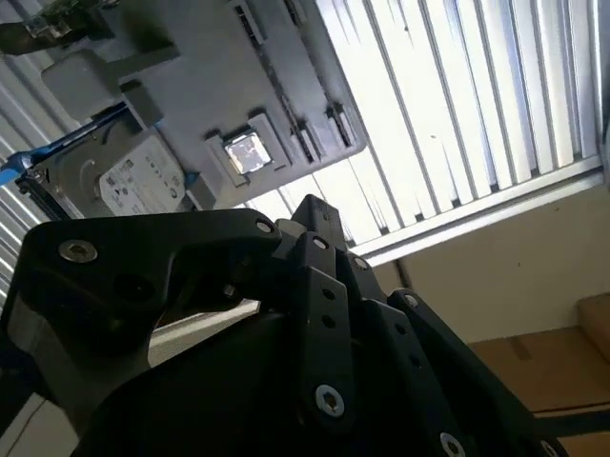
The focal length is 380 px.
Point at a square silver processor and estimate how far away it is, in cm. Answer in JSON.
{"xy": [249, 154], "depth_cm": 34.7}
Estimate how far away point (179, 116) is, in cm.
34.0
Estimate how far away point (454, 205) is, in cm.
39.7
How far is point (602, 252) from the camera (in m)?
1.322
